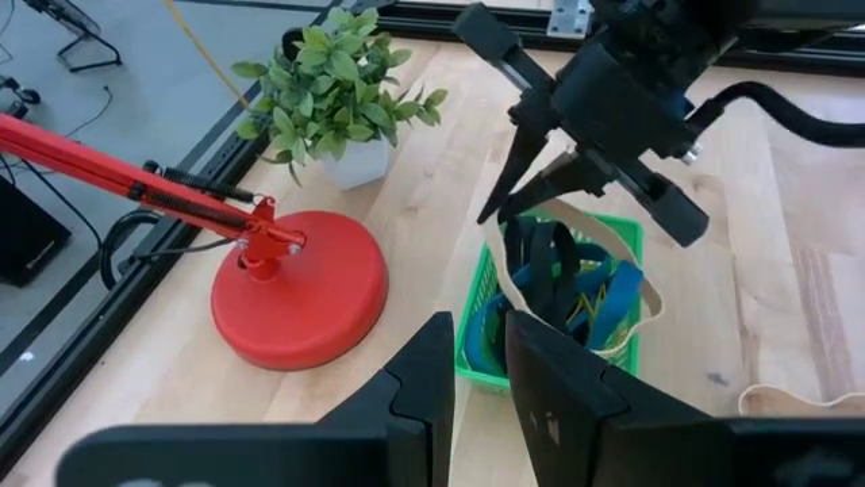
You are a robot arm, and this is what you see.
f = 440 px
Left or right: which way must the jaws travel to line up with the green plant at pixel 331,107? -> The green plant at pixel 331,107 is positioned to the gripper's left.
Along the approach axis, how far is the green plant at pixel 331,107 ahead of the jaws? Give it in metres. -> The forward offset of the green plant at pixel 331,107 from the gripper's fingertips along the approach axis is 0.284 metres.
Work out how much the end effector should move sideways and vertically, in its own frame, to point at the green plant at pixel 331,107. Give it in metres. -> To center the green plant at pixel 331,107 on the tool axis, the gripper moves 0.098 metres to the left and 0.041 metres up.
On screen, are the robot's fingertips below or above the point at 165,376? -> The robot's fingertips appear above the point at 165,376 in the picture.
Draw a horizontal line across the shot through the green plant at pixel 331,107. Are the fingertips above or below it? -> In the shot, the fingertips are below the green plant at pixel 331,107.
